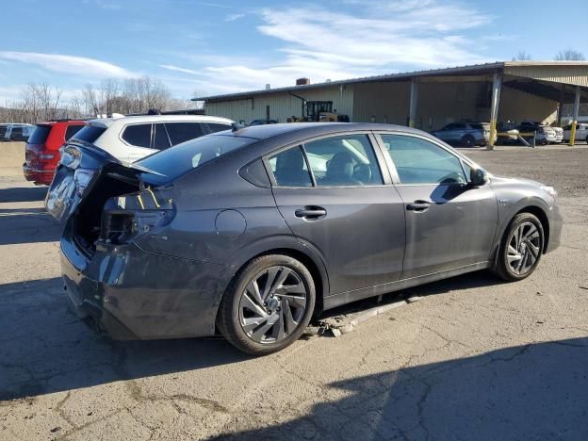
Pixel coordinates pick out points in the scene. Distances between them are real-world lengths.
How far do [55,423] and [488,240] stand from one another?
3.91m

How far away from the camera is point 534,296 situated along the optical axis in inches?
188

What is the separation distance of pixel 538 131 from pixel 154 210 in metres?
36.9

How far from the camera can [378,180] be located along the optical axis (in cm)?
412

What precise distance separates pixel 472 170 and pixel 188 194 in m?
2.79

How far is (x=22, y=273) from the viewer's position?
5562mm

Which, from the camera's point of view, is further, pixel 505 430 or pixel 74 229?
pixel 74 229

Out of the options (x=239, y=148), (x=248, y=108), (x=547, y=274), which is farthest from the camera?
(x=248, y=108)

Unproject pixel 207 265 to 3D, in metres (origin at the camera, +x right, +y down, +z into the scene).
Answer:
(-0.56, 0.29, 3.23)

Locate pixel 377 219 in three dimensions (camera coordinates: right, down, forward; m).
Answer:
(0.67, -0.01, 3.96)

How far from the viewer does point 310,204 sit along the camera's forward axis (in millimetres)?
3674

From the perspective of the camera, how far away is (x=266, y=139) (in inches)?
149

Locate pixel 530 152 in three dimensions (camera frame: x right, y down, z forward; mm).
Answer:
(13402, -3865, 28097)

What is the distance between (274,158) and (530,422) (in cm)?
236

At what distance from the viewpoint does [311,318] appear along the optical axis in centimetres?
413

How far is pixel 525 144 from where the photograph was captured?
1325 inches

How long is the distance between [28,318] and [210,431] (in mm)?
2408

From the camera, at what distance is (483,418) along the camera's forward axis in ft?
9.42

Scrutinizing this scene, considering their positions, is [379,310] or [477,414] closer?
[477,414]

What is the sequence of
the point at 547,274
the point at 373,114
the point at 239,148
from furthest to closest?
the point at 373,114, the point at 547,274, the point at 239,148

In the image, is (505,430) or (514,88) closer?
(505,430)

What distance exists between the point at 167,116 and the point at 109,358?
5658 mm

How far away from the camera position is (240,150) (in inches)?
144
